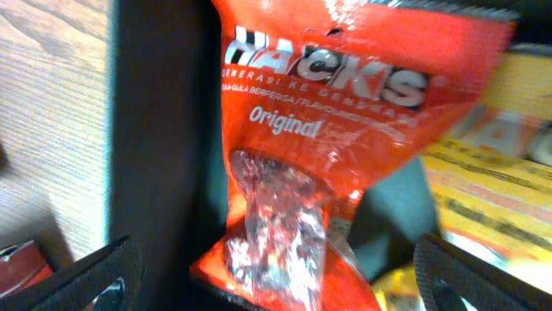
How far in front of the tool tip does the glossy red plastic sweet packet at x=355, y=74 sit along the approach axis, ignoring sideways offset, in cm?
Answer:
7.0 centimetres.
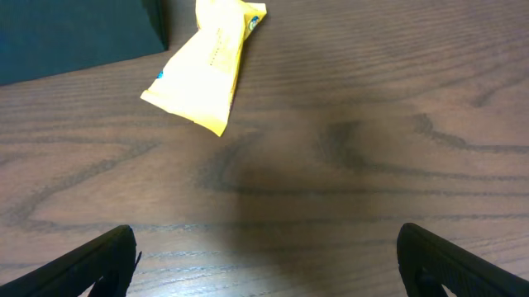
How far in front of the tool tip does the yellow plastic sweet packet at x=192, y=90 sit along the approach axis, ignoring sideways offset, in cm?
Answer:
13.1 centimetres.
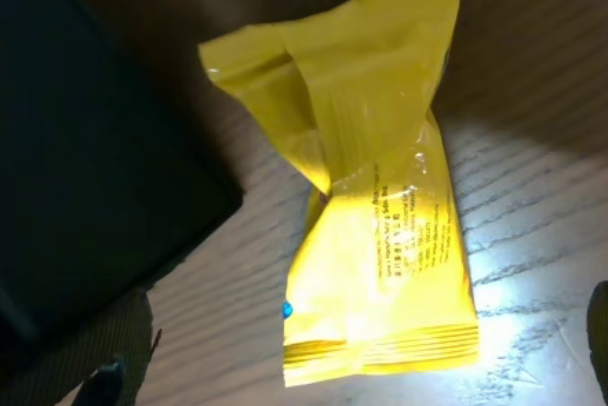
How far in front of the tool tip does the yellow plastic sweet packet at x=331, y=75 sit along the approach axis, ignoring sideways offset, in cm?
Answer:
2.7 centimetres.
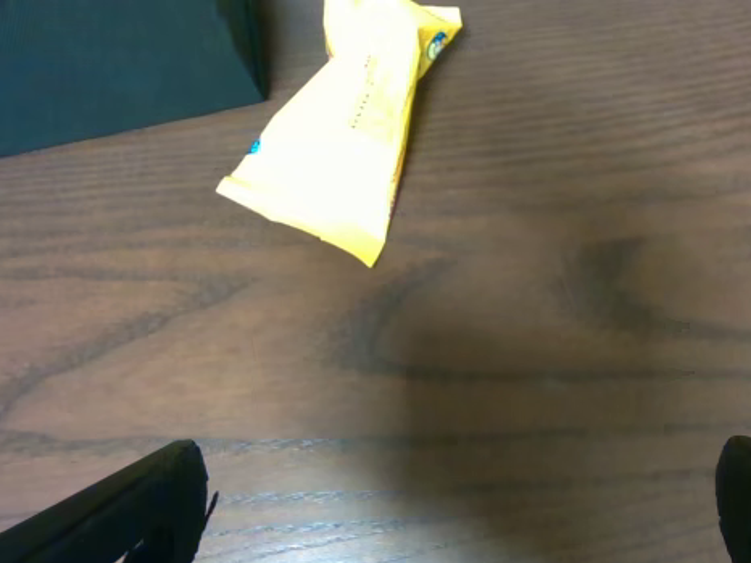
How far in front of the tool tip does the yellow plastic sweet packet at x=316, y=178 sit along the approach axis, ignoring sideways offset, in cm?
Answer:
13.0 centimetres.
